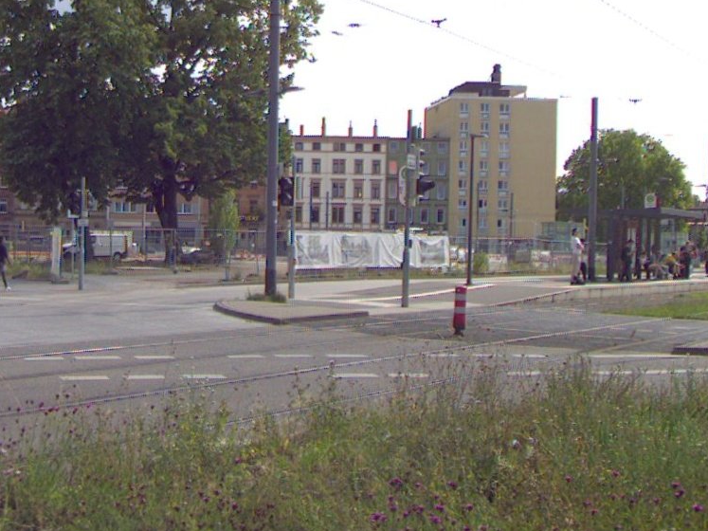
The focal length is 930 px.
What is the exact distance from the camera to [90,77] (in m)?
45.9

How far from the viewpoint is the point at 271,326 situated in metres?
15.3

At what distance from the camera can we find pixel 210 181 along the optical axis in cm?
5920

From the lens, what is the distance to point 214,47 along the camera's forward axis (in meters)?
57.6

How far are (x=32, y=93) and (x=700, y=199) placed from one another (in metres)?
36.4

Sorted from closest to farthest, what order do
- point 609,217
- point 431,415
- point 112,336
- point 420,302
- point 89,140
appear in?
point 431,415
point 112,336
point 420,302
point 609,217
point 89,140

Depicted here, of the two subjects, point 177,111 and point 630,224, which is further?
point 177,111

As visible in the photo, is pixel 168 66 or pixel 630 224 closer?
pixel 630 224

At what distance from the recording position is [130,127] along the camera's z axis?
5078 cm

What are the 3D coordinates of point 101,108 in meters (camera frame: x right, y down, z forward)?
(-13.05, -7.90, 47.15)

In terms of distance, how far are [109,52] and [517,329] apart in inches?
1480

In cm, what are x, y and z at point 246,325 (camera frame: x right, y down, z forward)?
(-176, 95, 1536)

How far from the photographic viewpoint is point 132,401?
7.92m

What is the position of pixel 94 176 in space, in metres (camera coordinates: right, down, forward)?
(-13.92, -4.58, 48.72)

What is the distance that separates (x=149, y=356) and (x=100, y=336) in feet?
7.41

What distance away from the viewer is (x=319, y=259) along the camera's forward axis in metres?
40.7

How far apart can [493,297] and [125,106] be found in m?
27.9

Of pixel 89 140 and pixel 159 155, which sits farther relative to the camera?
pixel 159 155

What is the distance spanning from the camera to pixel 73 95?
50.3 meters

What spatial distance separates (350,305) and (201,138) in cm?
3261

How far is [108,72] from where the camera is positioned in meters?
46.4

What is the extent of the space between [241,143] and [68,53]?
460 inches

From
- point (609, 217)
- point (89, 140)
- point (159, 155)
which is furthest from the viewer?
point (159, 155)
